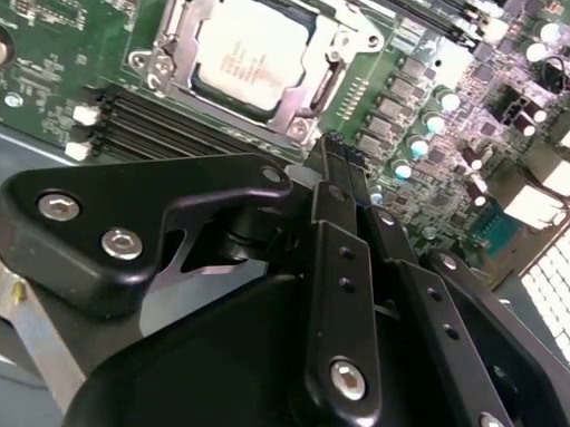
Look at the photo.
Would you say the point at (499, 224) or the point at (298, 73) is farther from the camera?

the point at (499, 224)

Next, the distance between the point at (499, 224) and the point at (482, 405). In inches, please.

7.4 inches

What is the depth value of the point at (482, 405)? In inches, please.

2.7 inches

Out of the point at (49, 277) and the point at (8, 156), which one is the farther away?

the point at (8, 156)

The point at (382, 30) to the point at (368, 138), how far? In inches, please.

2.0 inches

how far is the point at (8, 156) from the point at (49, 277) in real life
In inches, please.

7.2 inches

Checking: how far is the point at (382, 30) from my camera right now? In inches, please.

7.6 inches

